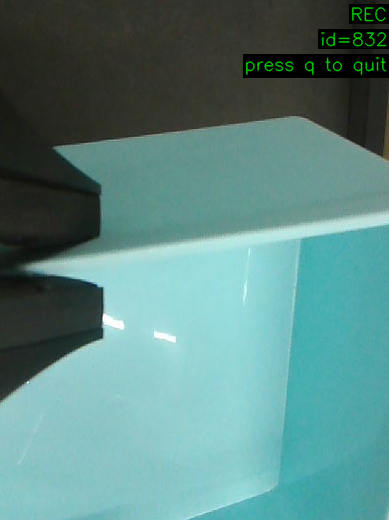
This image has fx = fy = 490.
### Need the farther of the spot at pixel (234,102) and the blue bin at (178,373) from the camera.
The spot at pixel (234,102).

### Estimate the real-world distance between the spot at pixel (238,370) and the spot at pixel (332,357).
5.8 centimeters.

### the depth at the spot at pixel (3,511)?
28.0 centimeters.

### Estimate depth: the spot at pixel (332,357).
23.4 centimeters.

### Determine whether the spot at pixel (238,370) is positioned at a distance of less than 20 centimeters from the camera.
No.

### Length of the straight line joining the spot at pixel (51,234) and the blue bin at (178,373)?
18.2 centimeters.

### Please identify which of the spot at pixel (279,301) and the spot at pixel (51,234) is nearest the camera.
The spot at pixel (51,234).

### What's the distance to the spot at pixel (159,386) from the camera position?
26.0 centimeters.

